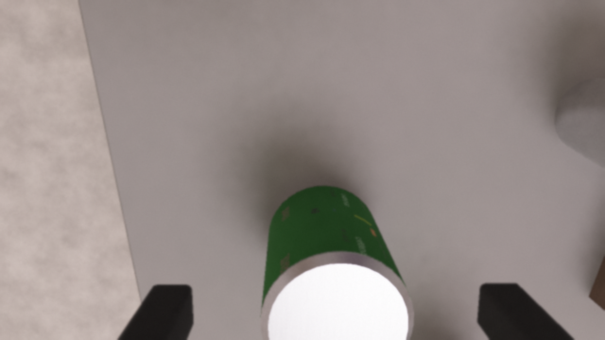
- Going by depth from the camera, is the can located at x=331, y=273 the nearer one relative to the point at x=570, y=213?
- yes
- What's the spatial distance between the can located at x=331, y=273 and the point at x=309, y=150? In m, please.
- 0.115 m
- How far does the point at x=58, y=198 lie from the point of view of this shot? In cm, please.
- 101.9 cm
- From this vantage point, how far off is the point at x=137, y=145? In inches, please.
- 12.2 in
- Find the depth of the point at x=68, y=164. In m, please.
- 1.000 m
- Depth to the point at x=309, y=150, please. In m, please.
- 0.315 m
